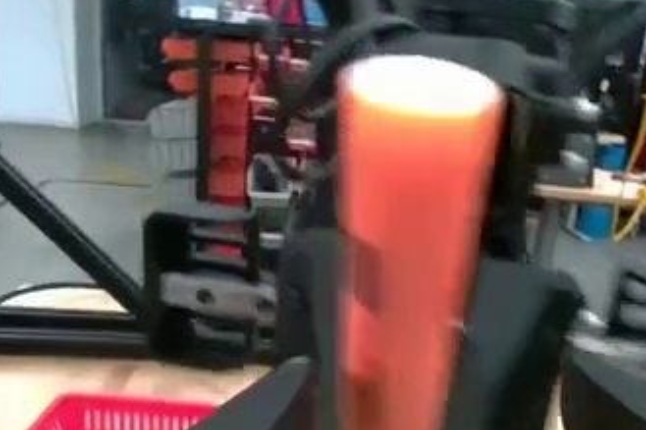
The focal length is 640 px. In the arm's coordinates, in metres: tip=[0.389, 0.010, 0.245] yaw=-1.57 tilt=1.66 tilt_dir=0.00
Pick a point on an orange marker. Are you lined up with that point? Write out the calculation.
Orange marker: at (419, 103)
Where the gripper would land if lowered vertically: (436, 378)
Error right in the image ≈ -0.009 m
Error up in the image ≈ -0.015 m (measured in the arm's xy plane; from this camera angle, the point appears above the landing spot)
Image right, in the arm's axes = (cos(yaw), sin(yaw)) = (cos(-1.57), sin(-1.57)) = (0.001, -1.000)
Image up, in the arm's axes = (-sin(yaw), cos(yaw)) = (1.000, 0.001)
Move = error right × image right + error up × image up = -0.009 × (0.001, -1.000) + (-0.015) × (1.000, 0.001) = (-0.015, 0.009) m
Target = tip + move = (0.389, 0.010) + (-0.015, 0.009) = (0.374, 0.019) m
Length of the move = √((-0.015)² + 0.009²) = 0.017 m
Lined up (within 0.02 m)? 0.017 < 0.02, so yes
